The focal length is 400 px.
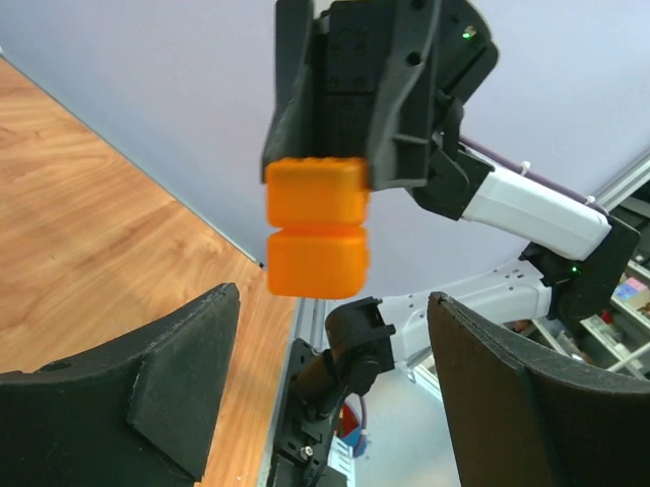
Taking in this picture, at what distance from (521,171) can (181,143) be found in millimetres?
558

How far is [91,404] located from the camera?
0.062 meters

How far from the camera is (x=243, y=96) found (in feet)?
2.189

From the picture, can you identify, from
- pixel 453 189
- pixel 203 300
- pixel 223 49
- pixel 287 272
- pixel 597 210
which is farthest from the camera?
pixel 223 49

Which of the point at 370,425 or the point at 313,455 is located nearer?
the point at 313,455

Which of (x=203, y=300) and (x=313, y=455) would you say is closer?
(x=203, y=300)

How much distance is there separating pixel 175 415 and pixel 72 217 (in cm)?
43.8

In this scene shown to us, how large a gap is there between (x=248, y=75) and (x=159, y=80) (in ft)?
0.492

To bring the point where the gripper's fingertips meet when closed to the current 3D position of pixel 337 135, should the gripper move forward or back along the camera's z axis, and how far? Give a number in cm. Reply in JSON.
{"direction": "forward", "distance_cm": 8.2}

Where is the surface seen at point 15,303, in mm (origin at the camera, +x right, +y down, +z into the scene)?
(-261, 47, 324)

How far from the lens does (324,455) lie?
44.8 centimetres

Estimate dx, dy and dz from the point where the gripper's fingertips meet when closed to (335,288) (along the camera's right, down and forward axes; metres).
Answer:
(0.002, -0.002, 0.007)

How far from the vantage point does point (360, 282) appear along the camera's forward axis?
0.158 meters

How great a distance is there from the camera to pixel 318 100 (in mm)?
231

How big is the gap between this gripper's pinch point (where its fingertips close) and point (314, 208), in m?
0.034

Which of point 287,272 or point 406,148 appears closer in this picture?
point 287,272

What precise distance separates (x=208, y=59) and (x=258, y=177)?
0.681 feet

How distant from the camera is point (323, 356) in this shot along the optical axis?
48.0cm

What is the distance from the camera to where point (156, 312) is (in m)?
0.432

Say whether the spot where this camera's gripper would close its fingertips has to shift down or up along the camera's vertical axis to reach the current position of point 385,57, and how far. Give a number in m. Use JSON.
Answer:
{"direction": "up", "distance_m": 0.123}

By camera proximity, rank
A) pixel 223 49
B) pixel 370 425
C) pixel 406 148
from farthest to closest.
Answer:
pixel 223 49
pixel 370 425
pixel 406 148

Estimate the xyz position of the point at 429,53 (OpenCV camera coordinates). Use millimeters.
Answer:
(51, -101, 205)

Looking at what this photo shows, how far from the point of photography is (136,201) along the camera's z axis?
55.7 cm

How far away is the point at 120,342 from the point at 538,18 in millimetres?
727

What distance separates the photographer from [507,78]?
633 millimetres

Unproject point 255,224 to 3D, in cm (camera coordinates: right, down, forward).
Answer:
(-14.4, -4.3, 75.4)

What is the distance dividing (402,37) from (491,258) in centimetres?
65.2
